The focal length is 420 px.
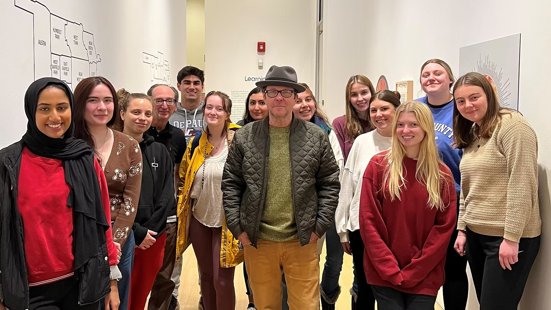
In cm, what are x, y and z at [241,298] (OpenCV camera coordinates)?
(-31, 131, 380)

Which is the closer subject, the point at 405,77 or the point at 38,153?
the point at 38,153

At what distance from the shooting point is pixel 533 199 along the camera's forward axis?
2127 millimetres

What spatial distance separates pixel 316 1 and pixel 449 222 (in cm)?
729

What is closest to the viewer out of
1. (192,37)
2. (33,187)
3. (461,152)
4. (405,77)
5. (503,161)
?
(33,187)

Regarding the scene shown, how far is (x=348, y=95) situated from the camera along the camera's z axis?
3225mm

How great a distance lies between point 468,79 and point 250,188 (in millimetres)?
1321

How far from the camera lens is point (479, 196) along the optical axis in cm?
224

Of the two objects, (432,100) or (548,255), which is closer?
(548,255)

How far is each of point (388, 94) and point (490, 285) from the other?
1248mm

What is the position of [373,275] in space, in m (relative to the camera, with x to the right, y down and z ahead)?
(0.53, 0.65, 2.26)

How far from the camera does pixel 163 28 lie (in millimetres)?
5668

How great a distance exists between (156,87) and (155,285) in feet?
4.81

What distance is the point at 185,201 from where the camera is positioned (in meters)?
2.80

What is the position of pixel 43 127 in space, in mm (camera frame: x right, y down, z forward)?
(-901, -106, 1622)

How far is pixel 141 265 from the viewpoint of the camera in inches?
105

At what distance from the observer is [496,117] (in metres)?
2.23

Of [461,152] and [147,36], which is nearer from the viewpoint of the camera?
[461,152]

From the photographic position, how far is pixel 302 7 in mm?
8617

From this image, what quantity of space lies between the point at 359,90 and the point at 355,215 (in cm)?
105

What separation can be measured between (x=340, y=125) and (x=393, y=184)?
118 centimetres

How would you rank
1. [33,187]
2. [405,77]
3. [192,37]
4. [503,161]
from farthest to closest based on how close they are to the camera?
[192,37], [405,77], [503,161], [33,187]

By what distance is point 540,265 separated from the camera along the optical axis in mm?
2256
